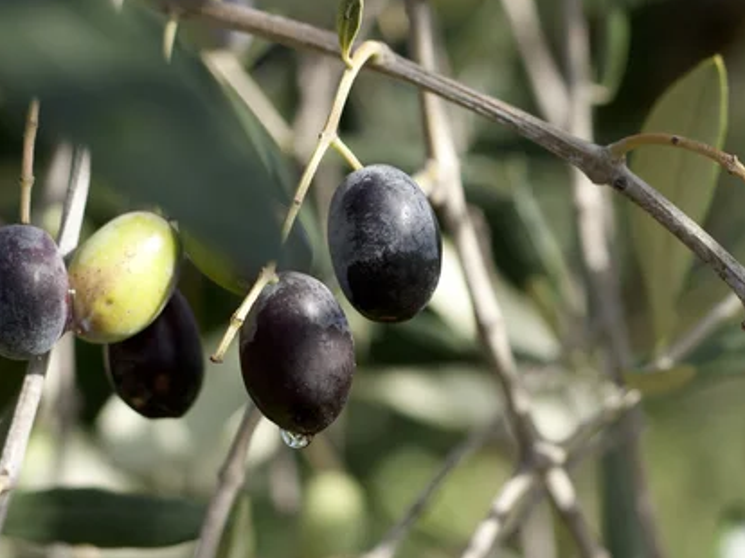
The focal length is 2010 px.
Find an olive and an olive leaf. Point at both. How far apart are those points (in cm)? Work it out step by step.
Olive: at (297, 355), depth ~ 24.6 cm
Olive leaf: at (679, 182), depth ~ 31.0 cm
Difference in the image plane ~ 5.8 cm
Depth difference = 31.0 - 24.6 = 6.4 cm
Total distance = sqrt(difference in the image plane**2 + depth difference**2) = sqrt(5.8**2 + 6.4**2) = 8.6 cm
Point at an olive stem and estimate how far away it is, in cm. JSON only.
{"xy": [330, 128], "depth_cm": 24.5}
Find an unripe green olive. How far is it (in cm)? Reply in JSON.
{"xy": [123, 276], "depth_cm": 25.2}
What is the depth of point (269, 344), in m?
0.25
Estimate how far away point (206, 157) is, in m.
0.20
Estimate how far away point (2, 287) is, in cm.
24.6
